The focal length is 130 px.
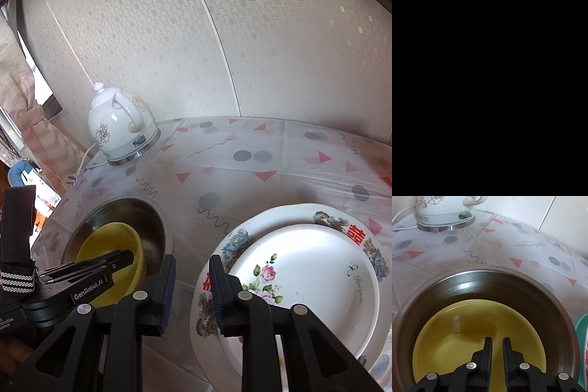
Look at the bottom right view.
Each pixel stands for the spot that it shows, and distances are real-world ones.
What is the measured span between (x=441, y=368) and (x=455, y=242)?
213 millimetres

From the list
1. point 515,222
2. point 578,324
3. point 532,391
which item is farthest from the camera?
point 515,222

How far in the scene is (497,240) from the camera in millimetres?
253

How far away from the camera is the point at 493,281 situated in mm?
133

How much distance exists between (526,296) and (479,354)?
78 mm

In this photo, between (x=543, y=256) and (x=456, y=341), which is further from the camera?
(x=543, y=256)

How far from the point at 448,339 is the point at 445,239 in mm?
199

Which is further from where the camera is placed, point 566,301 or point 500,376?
point 566,301

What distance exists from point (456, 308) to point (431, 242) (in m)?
0.182

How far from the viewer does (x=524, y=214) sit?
1.060 feet

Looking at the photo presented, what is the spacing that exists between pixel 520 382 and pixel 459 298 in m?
0.097

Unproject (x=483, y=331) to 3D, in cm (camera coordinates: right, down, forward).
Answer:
(-0.8, 4.0, 13.2)

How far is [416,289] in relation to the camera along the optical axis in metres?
0.104

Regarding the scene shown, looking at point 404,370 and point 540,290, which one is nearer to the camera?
point 404,370

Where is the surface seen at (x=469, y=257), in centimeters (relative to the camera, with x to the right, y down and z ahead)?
(-3.5, -6.2, 21.0)

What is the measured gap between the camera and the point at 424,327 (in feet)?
0.326

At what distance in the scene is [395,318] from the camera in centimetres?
8.6

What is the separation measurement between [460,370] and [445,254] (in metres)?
0.192

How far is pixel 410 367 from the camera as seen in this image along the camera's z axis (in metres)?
0.078

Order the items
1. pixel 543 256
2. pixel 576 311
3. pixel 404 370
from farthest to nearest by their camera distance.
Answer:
pixel 543 256 → pixel 576 311 → pixel 404 370

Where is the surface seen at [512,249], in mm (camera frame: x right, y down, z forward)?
(45, -90, 245)

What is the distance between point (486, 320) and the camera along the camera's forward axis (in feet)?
0.411

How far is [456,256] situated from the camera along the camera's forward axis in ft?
0.678
